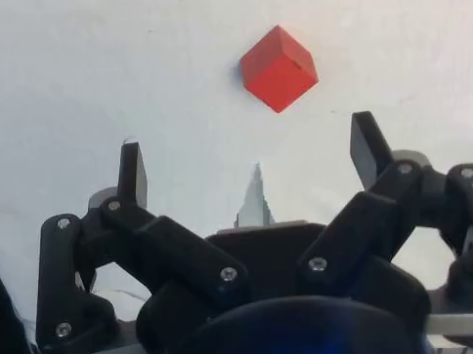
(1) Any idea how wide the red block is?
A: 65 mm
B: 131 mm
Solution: A
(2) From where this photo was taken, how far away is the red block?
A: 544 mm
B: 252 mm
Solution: A
